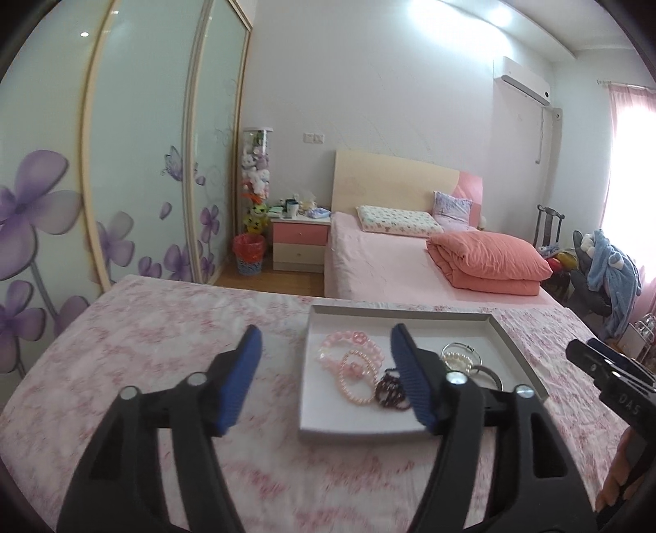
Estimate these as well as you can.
1. I'd like to know the distance between the point at 315,188 and the point at 314,206. Use m.
about 0.19 m
2. Say which is nearer to the lens: the point at 282,192 or the point at 195,151.
the point at 195,151
3. When you look at this picture and think about how far things are from the camera, which would you say is nearer, the point at 315,188 or the point at 197,265?
the point at 197,265
4. Quick one: depth of the point at 314,206, in m?
about 2.06 m
5. Tell me which of the point at 164,239 and the point at 501,175 is more distant from the lens.
the point at 501,175
6. Measure how far the point at 282,192 and the point at 164,239 are from each other. Use m.
about 1.23 m
